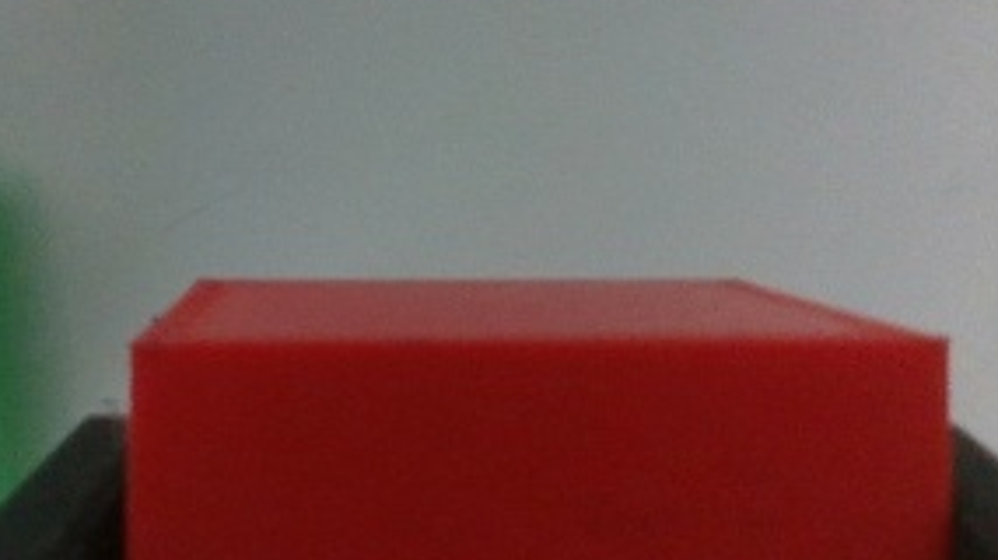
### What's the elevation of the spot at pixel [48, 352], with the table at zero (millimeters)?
Its height is 0 millimetres.

